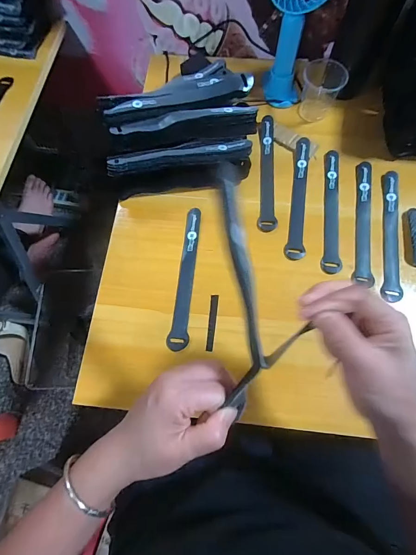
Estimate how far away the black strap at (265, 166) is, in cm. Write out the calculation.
Opposite edges: (267, 115), (267, 232)
Real size ≈ 18.0 cm
Apparent size = 232 - 115 = 117 px
Focal length ≈ 300 px
Distance = focal length · real size / apparent size = 300 · 18.0 / 117 = 46.2 cm
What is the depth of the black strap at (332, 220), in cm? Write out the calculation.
Opposite edges: (331, 151), (330, 274)
Real size ≈ 18.0 cm
Apparent size = √((331 - 330)² + (274 - 151)²) = 123 px
Distance = focal length · real size / apparent size = 300 · 18.0 / 123 = 43.9 cm
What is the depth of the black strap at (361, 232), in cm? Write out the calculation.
Opposite edges: (363, 161), (363, 284)
Real size ≈ 17.4 cm
Apparent size = 284 - 161 = 123 px
Distance = focal length · real size / apparent size = 300 · 17.4 / 123 = 42.4 cm
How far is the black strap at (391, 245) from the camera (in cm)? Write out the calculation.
Opposite edges: (391, 171), (391, 303)
Real size ≈ 18.5 cm
Apparent size = 303 - 171 = 132 px
Distance = focal length · real size / apparent size = 300 · 18.5 / 132 = 42.0 cm
